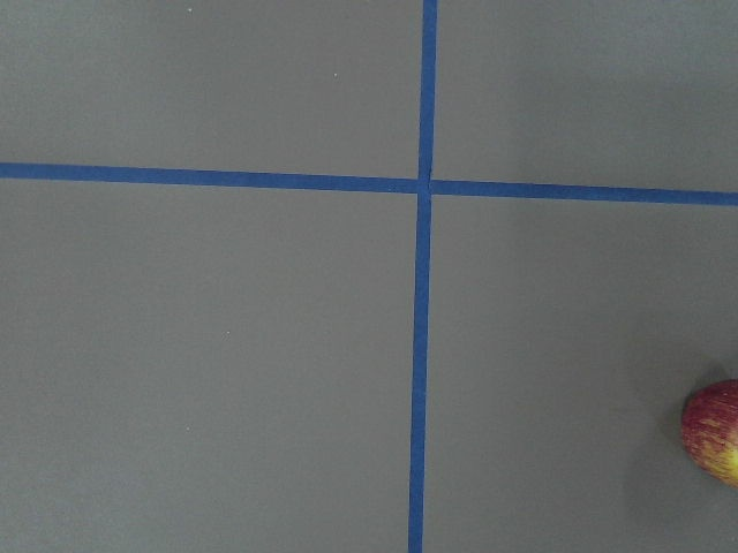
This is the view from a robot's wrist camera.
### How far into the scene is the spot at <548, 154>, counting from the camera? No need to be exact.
0.38 metres

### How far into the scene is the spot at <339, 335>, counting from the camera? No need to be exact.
0.37 metres

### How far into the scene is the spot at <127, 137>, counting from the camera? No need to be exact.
0.36 metres

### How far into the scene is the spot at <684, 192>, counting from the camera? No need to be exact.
0.39 metres

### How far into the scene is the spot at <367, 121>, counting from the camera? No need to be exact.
0.37 metres

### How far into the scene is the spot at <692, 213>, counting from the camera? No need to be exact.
0.39 metres

